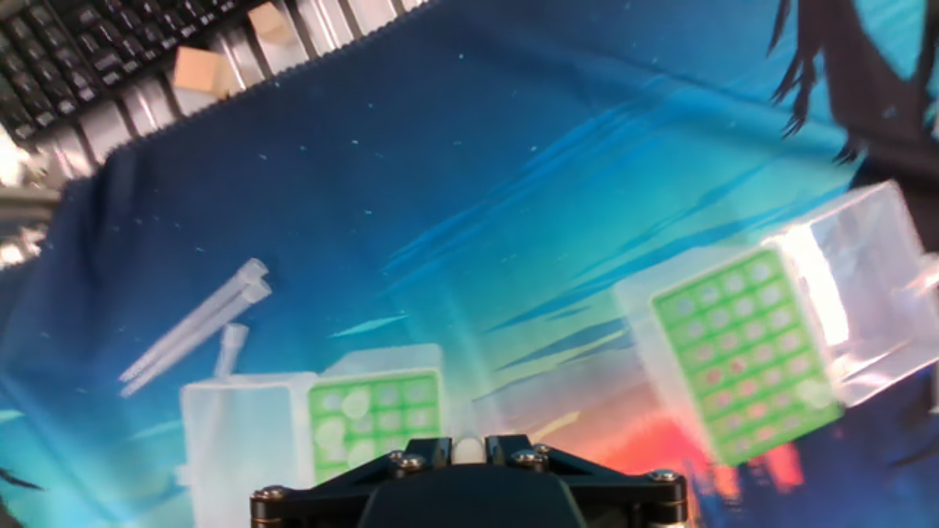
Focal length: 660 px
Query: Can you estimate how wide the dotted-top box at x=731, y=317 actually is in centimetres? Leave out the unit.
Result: 8.5
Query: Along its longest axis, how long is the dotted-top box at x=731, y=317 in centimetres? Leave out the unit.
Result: 12.3
